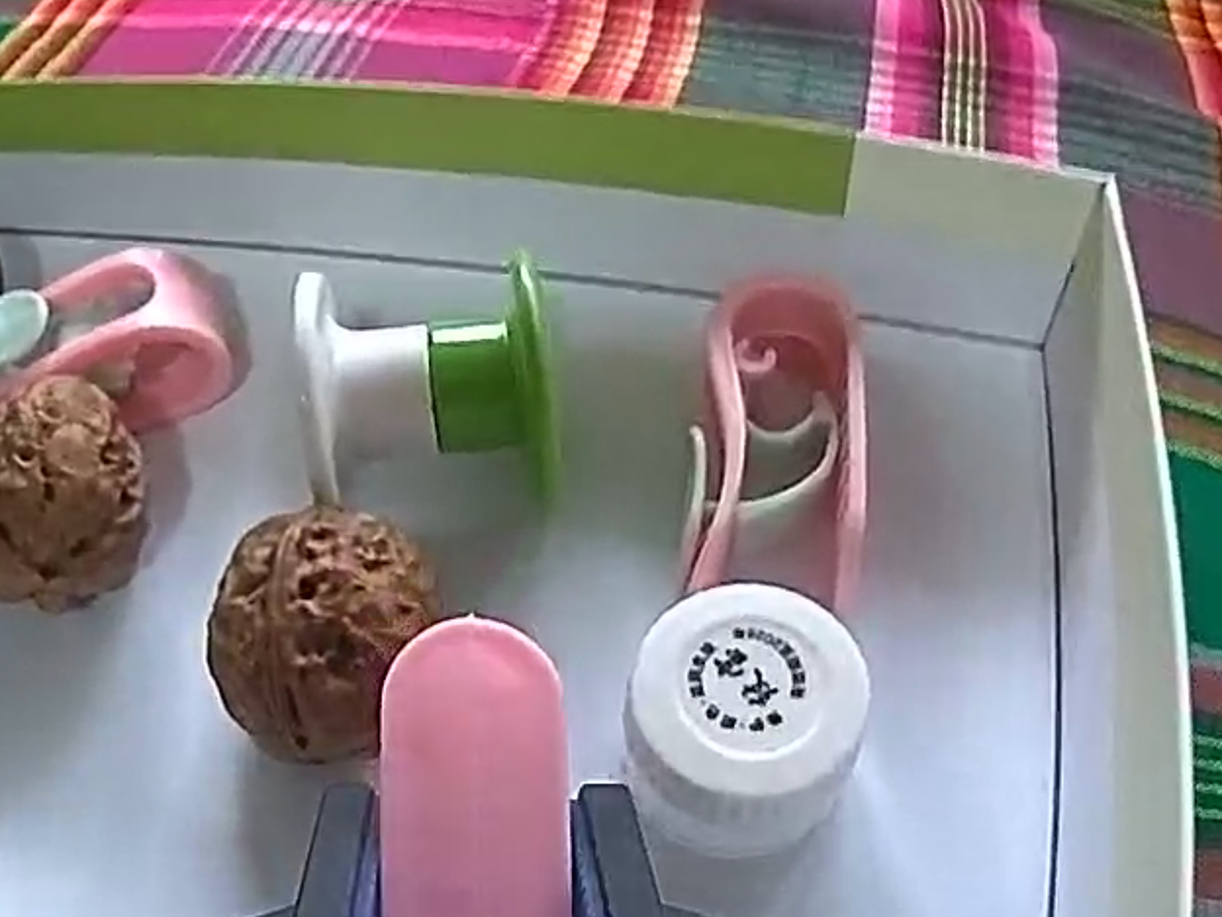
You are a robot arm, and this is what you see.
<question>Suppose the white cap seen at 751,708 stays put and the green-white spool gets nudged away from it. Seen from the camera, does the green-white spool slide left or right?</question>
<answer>Left.</answer>
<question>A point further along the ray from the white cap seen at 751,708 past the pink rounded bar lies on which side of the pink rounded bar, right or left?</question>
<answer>Left.</answer>
